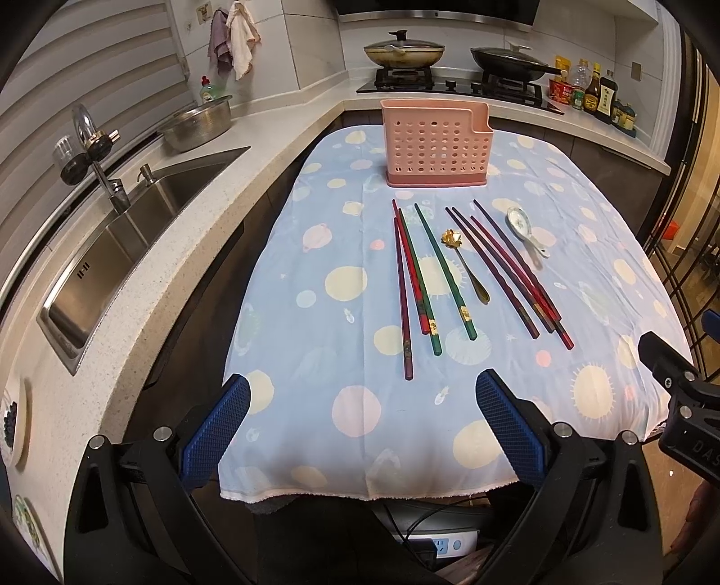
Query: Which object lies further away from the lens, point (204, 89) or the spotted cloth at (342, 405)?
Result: Point (204, 89).
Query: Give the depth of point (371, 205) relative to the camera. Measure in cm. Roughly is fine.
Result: 42 centimetres.
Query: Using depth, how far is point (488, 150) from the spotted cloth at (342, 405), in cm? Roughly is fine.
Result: 44 centimetres.
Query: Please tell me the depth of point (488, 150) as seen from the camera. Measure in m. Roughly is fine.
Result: 0.39 metres.
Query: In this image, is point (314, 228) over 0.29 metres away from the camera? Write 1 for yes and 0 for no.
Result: 1
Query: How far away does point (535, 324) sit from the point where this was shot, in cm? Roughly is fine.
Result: 26 centimetres.
